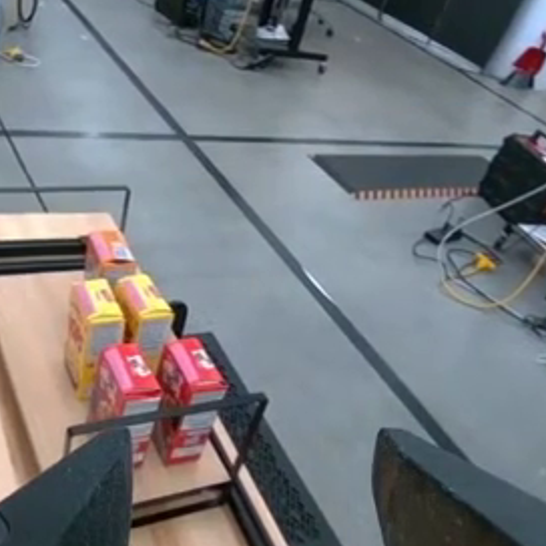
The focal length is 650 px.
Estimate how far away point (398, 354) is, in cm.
252.6
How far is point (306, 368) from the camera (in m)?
2.343
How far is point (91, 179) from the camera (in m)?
3.086
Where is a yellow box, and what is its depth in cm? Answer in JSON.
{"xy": [95, 326], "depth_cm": 69.9}
